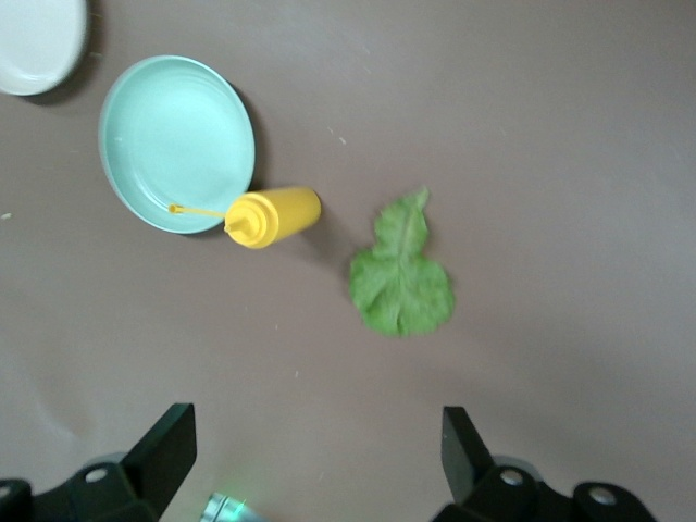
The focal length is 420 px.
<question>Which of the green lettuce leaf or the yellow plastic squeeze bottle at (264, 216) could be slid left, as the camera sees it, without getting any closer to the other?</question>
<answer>the yellow plastic squeeze bottle</answer>
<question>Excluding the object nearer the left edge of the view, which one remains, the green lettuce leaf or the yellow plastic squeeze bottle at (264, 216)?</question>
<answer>the green lettuce leaf</answer>
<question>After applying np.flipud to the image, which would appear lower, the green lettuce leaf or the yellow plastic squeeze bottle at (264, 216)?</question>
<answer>the yellow plastic squeeze bottle</answer>
